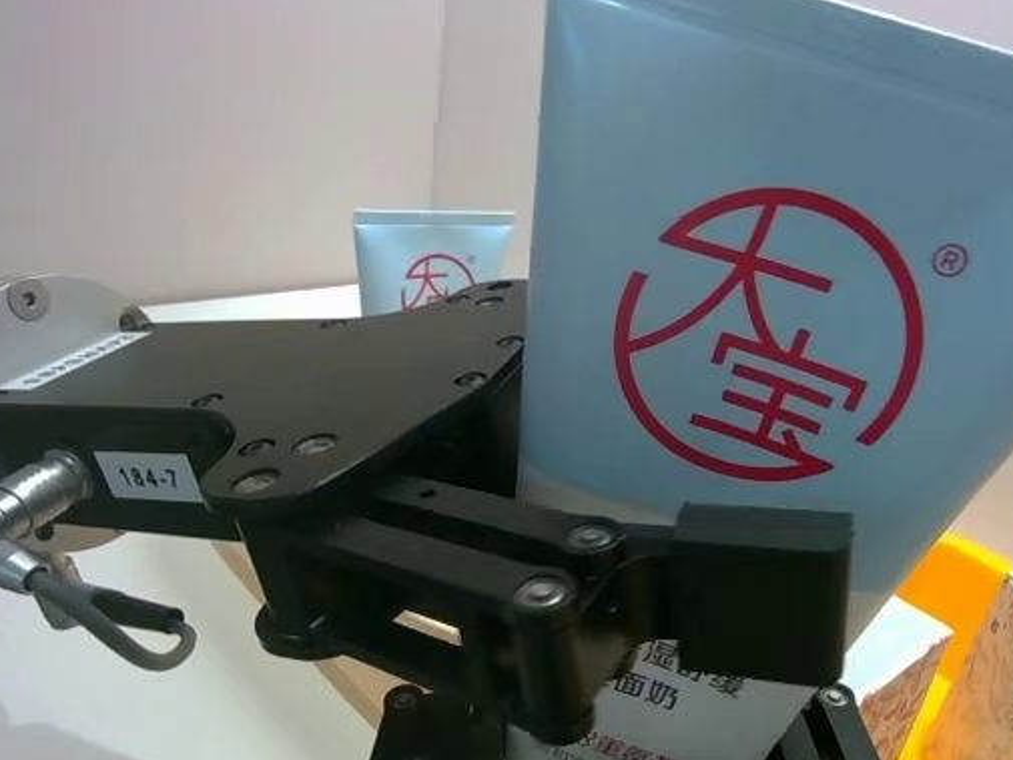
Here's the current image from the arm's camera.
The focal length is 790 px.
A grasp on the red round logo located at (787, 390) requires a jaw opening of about 3.6 cm.
